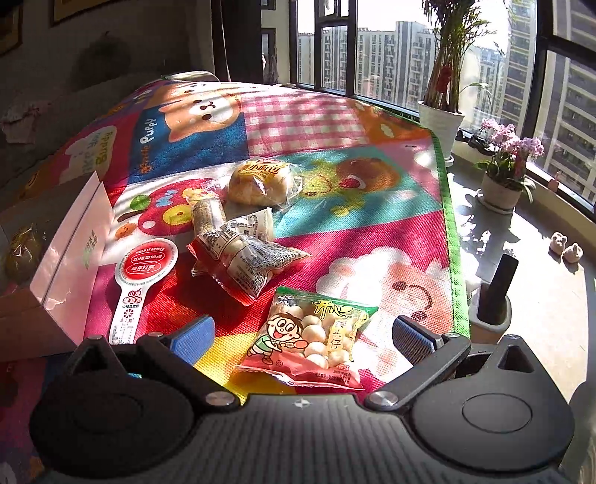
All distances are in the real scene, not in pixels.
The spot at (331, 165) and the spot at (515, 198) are 147.6 centimeters apart.
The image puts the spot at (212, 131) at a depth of 40.4 centimeters.
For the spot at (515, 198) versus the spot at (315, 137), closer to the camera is the spot at (315, 137).
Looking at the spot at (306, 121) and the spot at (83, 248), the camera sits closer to the spot at (83, 248).
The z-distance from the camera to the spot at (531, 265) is 99.0 centimeters.
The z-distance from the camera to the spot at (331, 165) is 37.1 centimeters.
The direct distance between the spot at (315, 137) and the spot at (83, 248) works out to 36.2 centimeters.
